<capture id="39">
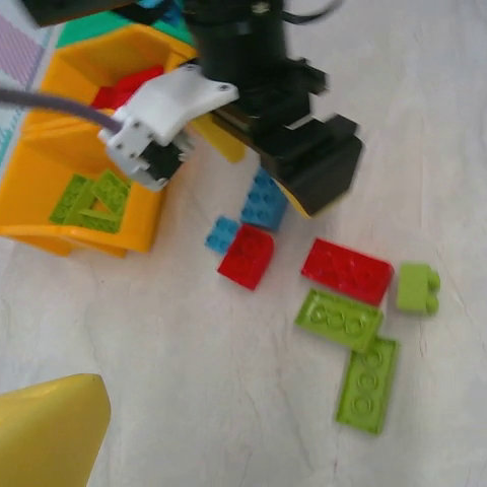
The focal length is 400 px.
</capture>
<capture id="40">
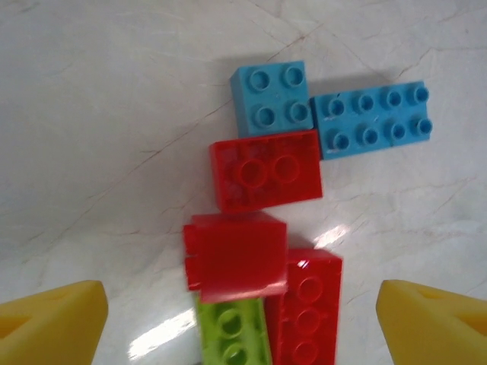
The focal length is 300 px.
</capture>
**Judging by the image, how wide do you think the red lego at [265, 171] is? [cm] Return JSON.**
{"value_cm": 3.2}

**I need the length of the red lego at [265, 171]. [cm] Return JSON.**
{"value_cm": 4.9}

